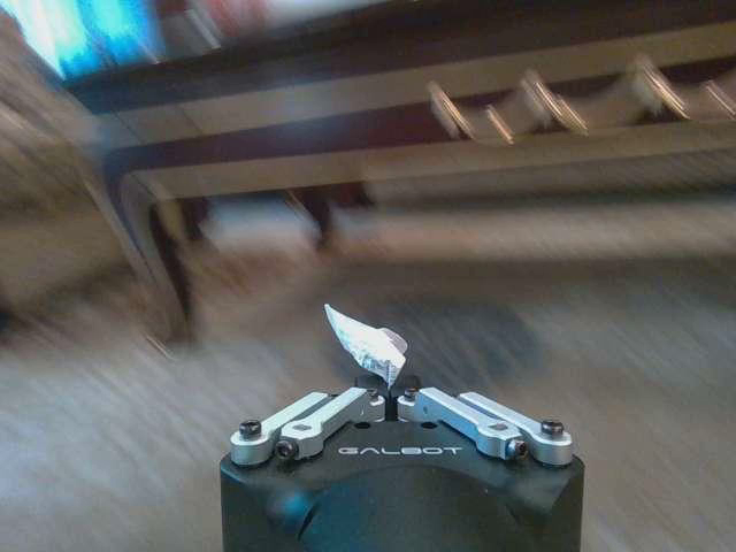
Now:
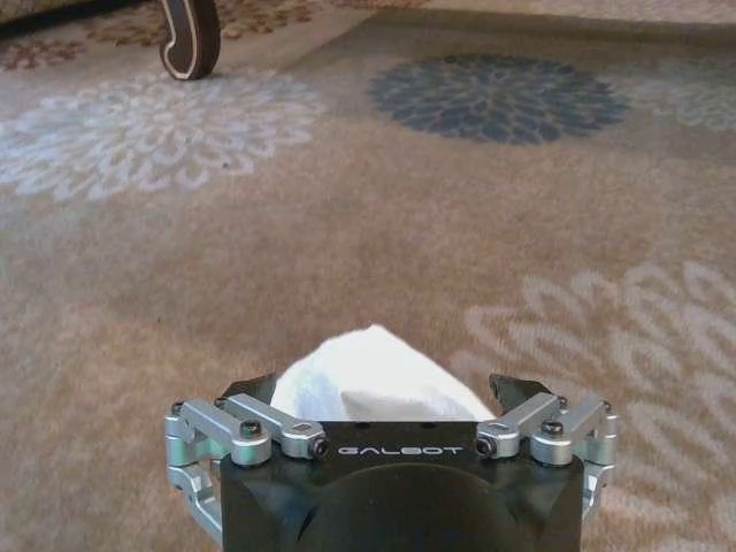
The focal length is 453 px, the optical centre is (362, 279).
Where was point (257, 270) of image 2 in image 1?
out of view
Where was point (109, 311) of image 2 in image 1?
out of view
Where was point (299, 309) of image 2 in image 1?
out of view
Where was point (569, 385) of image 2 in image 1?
out of view
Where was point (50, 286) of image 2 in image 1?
out of view
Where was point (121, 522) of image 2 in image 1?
out of view
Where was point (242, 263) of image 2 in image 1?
out of view
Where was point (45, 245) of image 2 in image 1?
out of view
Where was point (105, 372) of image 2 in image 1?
out of view
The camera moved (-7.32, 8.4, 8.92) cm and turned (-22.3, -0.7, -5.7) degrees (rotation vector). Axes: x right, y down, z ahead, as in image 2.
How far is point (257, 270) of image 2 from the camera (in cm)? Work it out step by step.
In image 1: out of view, so can't triangulate
Depth by eye ~ 37.8 cm
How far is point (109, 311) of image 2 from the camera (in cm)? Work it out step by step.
In image 1: out of view, so can't triangulate
Depth by eye ~ 34.6 cm
